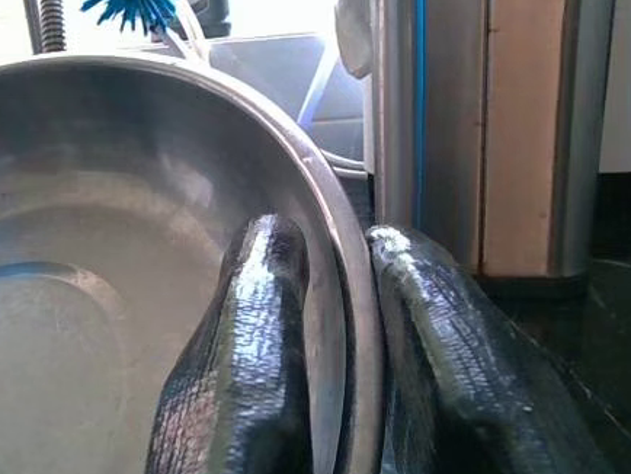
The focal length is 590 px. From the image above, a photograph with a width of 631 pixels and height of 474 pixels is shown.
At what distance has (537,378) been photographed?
0.214ft

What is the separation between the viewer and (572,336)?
10.44 inches

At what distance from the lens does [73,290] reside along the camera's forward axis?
153 millimetres

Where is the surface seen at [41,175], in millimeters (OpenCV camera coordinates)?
(-85, -19, 173)

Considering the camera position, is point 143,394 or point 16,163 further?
point 16,163

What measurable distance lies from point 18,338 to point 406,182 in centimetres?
20.0

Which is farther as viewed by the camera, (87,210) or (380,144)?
(380,144)

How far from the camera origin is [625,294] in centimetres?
29.8

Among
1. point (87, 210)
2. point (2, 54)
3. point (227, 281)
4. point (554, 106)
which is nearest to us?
point (227, 281)

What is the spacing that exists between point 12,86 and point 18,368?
8.2 cm

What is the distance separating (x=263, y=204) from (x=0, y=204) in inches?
3.66

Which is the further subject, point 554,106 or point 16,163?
point 554,106

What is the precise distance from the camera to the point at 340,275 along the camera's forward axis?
0.094 m

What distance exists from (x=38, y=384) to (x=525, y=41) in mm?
233

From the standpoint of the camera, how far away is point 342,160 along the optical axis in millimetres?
458

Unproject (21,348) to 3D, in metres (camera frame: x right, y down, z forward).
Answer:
(-0.075, 0.028, 0.144)

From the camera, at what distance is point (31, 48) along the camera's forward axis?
1.559 feet

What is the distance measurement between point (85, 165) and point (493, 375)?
0.143m

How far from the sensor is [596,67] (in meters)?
0.266

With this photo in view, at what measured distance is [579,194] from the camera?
0.939 feet

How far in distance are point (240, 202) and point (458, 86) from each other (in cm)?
16.2

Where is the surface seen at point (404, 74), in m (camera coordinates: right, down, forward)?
(0.042, -0.077, 0.276)

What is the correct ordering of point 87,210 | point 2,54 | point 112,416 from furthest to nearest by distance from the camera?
point 2,54 → point 87,210 → point 112,416
